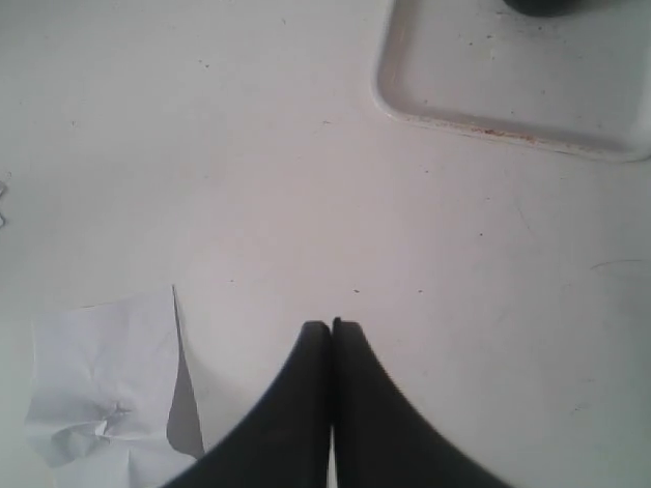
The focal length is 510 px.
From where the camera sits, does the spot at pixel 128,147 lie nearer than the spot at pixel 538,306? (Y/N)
N
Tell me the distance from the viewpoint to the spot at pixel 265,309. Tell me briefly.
The depth is 34.6 cm.
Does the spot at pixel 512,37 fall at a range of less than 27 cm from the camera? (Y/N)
N
